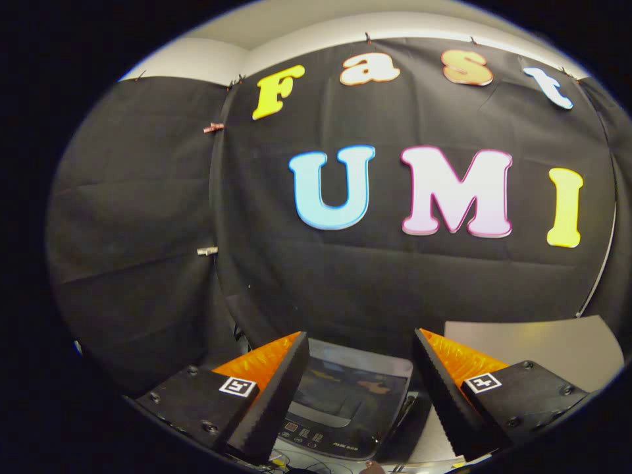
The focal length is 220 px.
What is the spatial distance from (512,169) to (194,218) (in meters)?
1.298

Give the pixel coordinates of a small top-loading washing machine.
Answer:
[345, 421]

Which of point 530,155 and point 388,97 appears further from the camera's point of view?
point 388,97

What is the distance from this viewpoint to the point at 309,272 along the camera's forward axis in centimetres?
83.2

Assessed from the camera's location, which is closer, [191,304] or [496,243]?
[496,243]

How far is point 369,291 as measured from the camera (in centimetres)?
72.3

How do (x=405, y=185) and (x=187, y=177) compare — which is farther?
(x=187, y=177)

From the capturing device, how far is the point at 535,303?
0.403m

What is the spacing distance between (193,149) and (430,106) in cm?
106.7

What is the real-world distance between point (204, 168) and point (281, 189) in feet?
1.633

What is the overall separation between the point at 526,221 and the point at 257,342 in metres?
1.431

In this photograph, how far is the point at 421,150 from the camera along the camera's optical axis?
22.08 inches

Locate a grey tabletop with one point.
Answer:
[540, 345]

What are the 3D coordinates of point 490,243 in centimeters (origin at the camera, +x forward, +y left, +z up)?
(49.3, -51.6, -1.6)

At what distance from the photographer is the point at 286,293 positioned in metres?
0.913

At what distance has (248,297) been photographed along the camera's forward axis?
1.044m

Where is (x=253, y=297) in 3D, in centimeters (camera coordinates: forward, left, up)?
(103.0, 33.2, -34.5)

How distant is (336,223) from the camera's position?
0.746m

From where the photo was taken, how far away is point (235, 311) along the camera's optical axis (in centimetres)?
106.5
